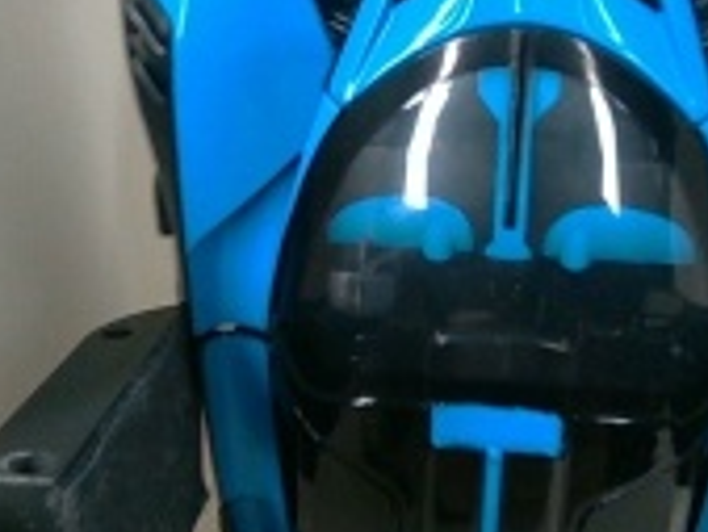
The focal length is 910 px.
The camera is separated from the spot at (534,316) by 2.9 in.
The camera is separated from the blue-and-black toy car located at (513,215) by 2.9 in.
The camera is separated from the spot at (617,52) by 2.8 in.
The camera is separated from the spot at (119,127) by 6.7 in.
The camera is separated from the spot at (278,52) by 3.0 in.
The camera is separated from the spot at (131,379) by 3.2 in.
